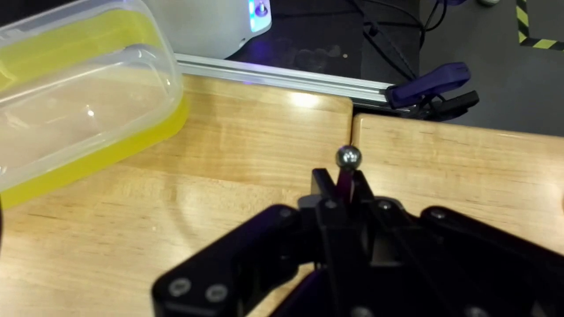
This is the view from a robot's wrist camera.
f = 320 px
Input: Compute the depth of the spoon at (345, 181) in camera coordinates. Measure in centimetres. Just the number.
Output: 16.3
Input: Give me the depth of pixel (204, 166). Measure in centimetres. Just the number.
Output: 28.1
Input: Report the depth value at pixel (92, 228). Measure in centimetres. Just the number.
Output: 26.4
Input: Which of pixel (272, 289) and pixel (248, 162) is the camera farther from?
Output: pixel (248, 162)
Input: Tell me the distance from the viewpoint to pixel (460, 51). Measure in centimetres. Just the number.
Output: 152.0
